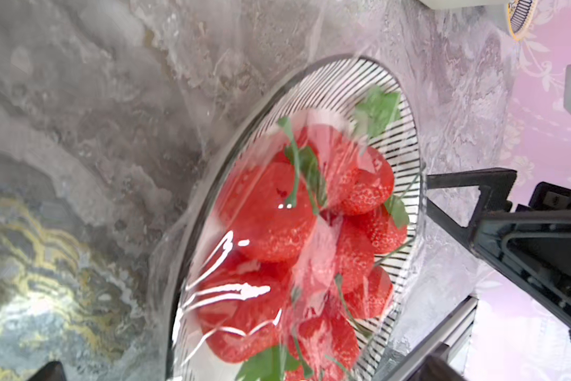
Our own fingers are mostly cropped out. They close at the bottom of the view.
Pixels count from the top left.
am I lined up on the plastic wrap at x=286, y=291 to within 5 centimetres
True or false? true
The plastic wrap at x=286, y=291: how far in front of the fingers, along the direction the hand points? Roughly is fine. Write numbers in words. five centimetres
